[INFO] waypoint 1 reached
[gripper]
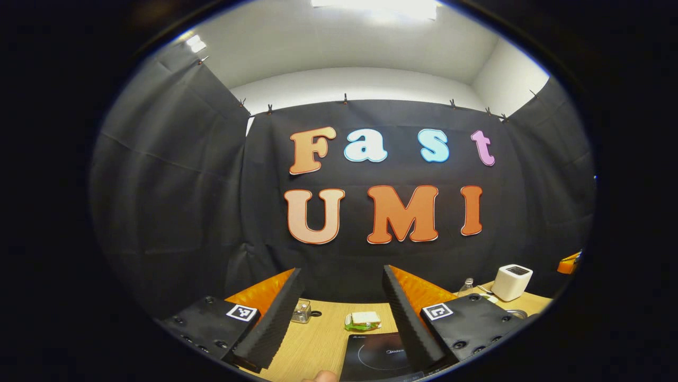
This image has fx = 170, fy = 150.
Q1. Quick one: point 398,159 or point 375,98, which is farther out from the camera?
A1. point 375,98

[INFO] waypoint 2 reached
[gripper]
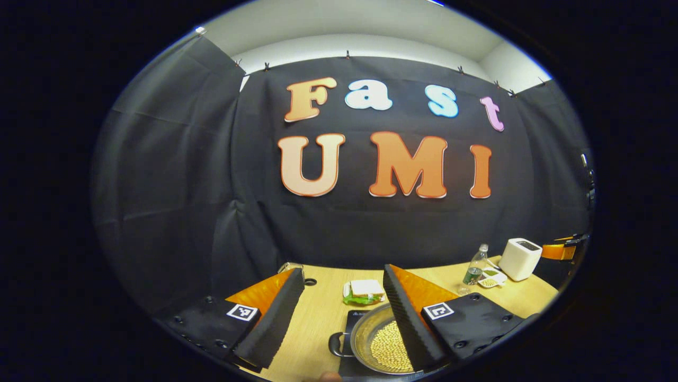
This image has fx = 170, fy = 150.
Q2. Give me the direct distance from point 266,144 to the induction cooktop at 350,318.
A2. 0.957 m

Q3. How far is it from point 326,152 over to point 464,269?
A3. 0.948 m

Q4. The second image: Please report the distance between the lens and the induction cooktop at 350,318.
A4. 0.369 m

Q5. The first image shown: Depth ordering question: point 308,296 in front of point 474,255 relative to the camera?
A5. no

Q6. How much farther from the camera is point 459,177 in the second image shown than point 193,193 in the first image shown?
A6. 0.131 m

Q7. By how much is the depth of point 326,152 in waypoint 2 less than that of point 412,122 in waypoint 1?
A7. 0.163 m

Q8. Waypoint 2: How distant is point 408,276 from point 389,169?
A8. 0.651 m

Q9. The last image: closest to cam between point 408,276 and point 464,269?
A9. point 408,276

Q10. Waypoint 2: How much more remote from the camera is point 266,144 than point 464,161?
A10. 0.191 m

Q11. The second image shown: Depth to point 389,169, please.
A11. 0.710 m

